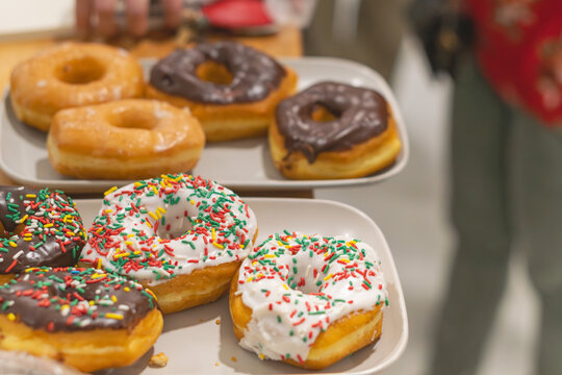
(1) How wide is the glazed donut seen at column 173, row 236 where the fingers would close on it (centimeters)?
Solution: 8.5
(2) Give the 3D distance separating the glazed donut seen at column 173, row 236 and the chocolate frosted donut seen at column 223, row 88. Report lengths in centimeters.
Solution: 13.0
(3) What is the length of the chocolate frosted donut seen at column 223, row 88 at its widest or tallest, whichever is longer (centimeters)?
Solution: 9.4
